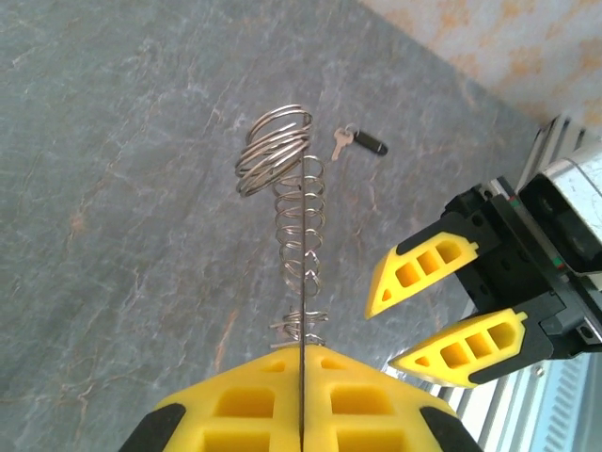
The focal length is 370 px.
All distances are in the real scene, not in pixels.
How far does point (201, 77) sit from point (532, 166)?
48.8 cm

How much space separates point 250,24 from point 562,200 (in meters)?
0.508

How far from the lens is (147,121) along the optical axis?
408 millimetres

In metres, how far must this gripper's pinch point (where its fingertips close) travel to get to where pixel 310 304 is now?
0.274

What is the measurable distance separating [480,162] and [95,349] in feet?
1.680

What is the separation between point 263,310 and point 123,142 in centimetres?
23.0

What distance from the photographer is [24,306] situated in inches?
11.85

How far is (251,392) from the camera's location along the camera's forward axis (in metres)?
0.072

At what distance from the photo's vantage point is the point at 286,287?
36.5cm

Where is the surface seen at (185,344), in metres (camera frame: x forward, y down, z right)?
(0.320, 0.102, -0.096)

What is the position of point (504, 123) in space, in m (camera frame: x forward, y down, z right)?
(0.571, -0.160, 0.324)

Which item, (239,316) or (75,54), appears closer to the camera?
(239,316)

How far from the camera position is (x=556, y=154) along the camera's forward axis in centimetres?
57.3

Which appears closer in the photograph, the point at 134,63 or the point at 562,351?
the point at 562,351

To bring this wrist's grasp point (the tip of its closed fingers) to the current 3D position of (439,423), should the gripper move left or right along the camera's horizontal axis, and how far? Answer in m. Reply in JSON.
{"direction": "right", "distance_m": 0.022}

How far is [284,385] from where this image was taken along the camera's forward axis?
0.071 meters

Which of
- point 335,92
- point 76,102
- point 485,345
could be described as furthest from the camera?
point 335,92

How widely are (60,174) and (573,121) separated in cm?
75.7

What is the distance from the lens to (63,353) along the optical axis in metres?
0.294

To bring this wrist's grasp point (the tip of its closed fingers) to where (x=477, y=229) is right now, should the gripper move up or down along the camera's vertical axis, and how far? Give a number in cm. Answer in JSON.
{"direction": "up", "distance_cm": 3.3}

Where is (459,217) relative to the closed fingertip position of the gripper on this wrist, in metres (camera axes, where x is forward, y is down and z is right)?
(0.095, -0.040, 0.082)

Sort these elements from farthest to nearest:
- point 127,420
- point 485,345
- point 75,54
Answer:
point 75,54 > point 127,420 > point 485,345

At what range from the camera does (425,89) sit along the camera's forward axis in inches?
21.93

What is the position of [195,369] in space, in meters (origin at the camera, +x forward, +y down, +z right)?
(0.313, 0.121, -0.086)

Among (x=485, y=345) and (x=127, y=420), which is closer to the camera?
(x=485, y=345)

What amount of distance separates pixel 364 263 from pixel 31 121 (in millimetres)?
375

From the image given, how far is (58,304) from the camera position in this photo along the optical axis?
0.308 meters
